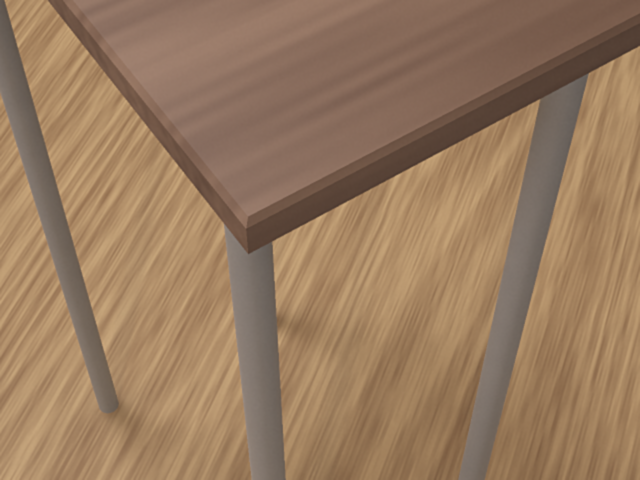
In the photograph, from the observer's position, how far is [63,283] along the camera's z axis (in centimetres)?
38.0

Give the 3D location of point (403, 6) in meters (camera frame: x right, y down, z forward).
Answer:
(0.013, -0.038, 0.188)

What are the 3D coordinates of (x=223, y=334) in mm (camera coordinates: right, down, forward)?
(-39, 38, 471)

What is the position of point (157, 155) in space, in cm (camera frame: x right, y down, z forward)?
(-7.4, -3.8, 52.8)

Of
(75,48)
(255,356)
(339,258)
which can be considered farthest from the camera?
(75,48)

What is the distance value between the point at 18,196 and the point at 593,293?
0.251 m

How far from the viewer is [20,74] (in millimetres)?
306

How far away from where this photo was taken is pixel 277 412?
0.776 feet

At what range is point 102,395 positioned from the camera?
1.439 ft

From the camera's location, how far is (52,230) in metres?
0.357

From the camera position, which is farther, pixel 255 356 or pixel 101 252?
pixel 101 252

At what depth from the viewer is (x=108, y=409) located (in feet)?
1.468

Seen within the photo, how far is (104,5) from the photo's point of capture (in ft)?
0.616

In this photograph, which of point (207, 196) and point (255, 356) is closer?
point (207, 196)

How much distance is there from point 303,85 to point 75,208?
34.9cm

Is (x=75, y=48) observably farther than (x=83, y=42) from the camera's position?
Yes

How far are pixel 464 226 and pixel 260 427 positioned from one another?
11.00 inches

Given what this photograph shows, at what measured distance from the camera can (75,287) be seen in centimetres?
38.2

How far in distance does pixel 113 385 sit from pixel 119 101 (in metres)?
0.162

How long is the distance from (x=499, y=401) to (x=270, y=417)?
94 mm

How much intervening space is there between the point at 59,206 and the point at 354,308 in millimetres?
162

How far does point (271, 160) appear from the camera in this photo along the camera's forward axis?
0.168m

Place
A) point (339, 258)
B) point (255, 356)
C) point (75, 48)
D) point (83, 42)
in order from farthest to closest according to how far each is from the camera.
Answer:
point (75, 48) → point (339, 258) → point (255, 356) → point (83, 42)
